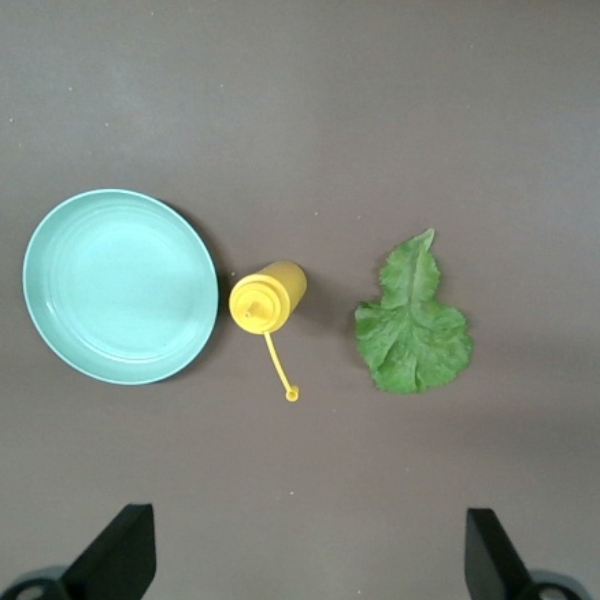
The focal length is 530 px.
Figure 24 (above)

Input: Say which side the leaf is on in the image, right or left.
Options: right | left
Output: right
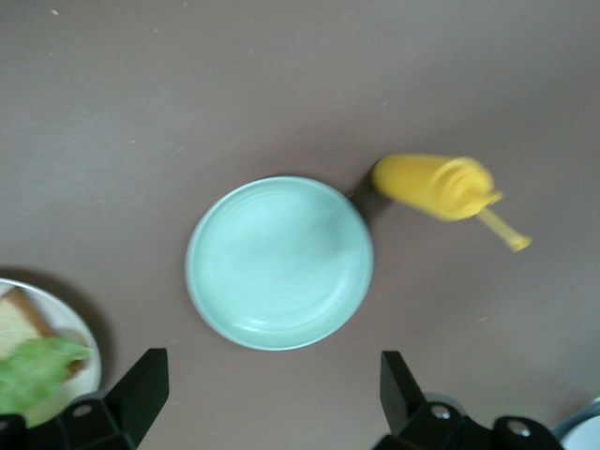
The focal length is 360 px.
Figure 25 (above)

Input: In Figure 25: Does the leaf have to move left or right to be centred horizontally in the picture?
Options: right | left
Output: right
